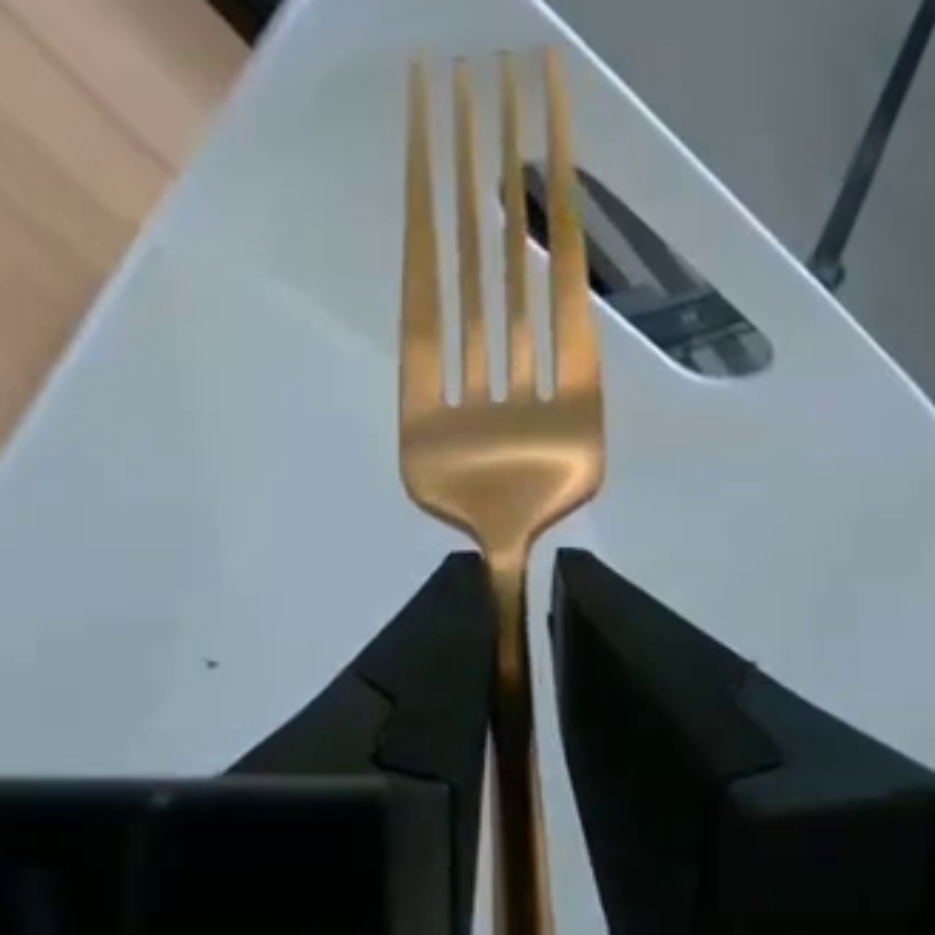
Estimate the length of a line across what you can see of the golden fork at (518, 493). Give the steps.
Physical size ~ 2.2 cm
Edge pixels: (409, 493), (594, 493)
Size in the image = 594 - 409 = 185 px
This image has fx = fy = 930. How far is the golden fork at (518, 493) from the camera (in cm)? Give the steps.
Distance = focal length * physical size / size in the image = 930 * 2.2 / 185 = 11.1 cm
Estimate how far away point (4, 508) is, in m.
0.142
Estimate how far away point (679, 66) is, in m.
1.708
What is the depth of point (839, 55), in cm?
206.7
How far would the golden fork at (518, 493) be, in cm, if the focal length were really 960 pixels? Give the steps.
Distance = focal length * physical size / size in the image = 960 * 2.2 / 185 = 11.4 cm
